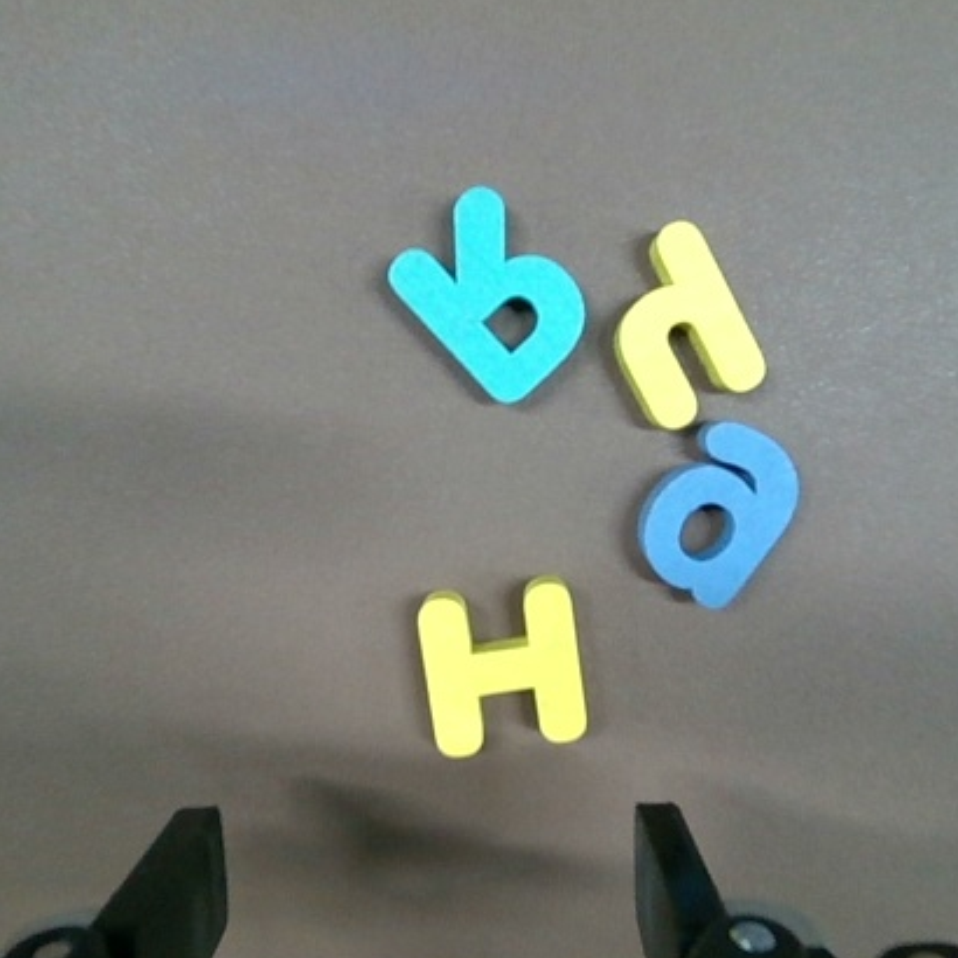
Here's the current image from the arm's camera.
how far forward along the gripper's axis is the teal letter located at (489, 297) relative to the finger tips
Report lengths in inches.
0.5 in.
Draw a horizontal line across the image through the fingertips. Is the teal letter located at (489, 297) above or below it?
Above.
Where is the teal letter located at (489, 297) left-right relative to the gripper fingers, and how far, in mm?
Right 11 mm.
